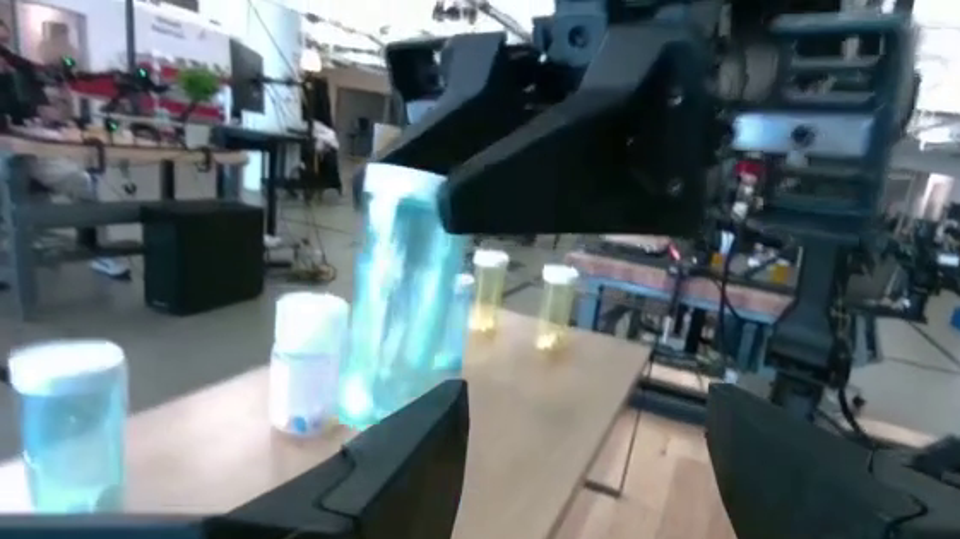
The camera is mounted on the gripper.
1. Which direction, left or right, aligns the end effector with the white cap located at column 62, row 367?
The side of the gripper that the white cap located at column 62, row 367 is on is the left.
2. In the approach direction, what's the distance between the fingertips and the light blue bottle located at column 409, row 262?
Counting only the direction the gripper points, the light blue bottle located at column 409, row 262 is ahead of the jaw tips by 0.030 m.
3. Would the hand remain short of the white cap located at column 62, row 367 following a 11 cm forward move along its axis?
No
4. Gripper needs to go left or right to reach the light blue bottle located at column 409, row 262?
Compared with the jaws, the light blue bottle located at column 409, row 262 is off to the left.
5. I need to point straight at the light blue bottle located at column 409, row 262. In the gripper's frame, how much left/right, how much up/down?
In the end effector's frame, pointing the fingers straight at the light blue bottle located at column 409, row 262 calls for a shift of 0.043 m to the left and 0.022 m up.
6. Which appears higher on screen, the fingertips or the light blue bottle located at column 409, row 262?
In the shot, the light blue bottle located at column 409, row 262 appears higher than the fingertips.
